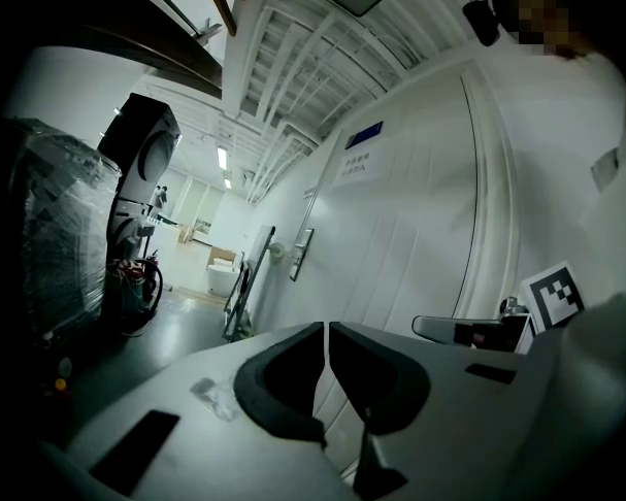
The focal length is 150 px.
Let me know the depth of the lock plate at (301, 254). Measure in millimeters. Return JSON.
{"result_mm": 899}
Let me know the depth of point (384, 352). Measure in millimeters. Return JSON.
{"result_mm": 62}
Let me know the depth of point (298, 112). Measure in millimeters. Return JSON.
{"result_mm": 1484}
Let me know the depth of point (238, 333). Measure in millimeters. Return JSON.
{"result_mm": 1215}
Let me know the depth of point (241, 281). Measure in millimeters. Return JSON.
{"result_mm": 1231}
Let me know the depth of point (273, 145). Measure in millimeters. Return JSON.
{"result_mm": 1903}
